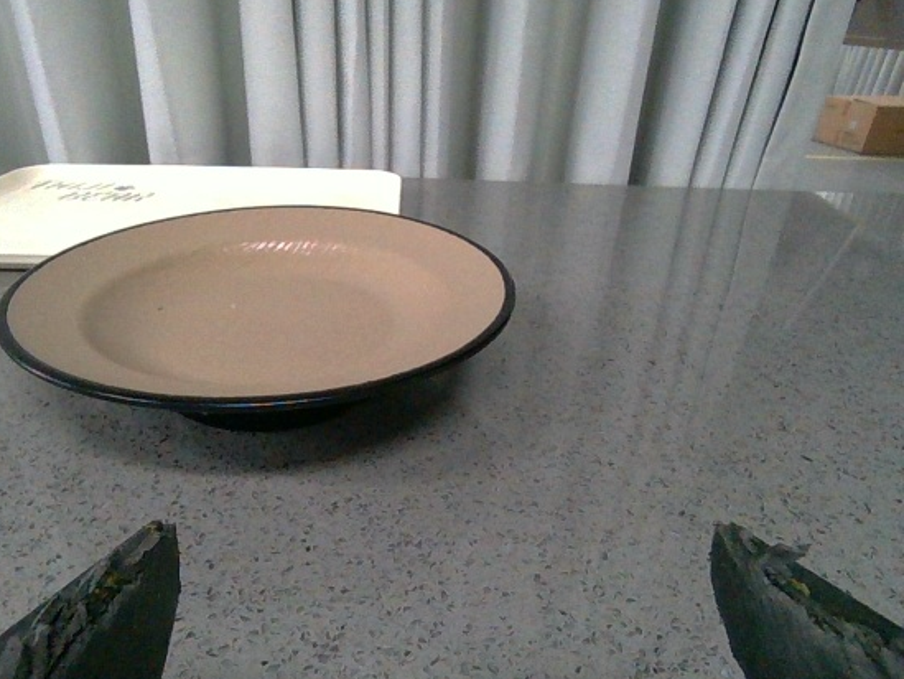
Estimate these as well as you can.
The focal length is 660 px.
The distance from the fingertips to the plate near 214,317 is 26.5 cm.
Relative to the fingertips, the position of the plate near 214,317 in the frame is higher.
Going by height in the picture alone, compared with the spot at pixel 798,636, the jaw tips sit higher.
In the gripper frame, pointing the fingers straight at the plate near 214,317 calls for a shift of 9.3 cm to the left and 6.6 cm down.
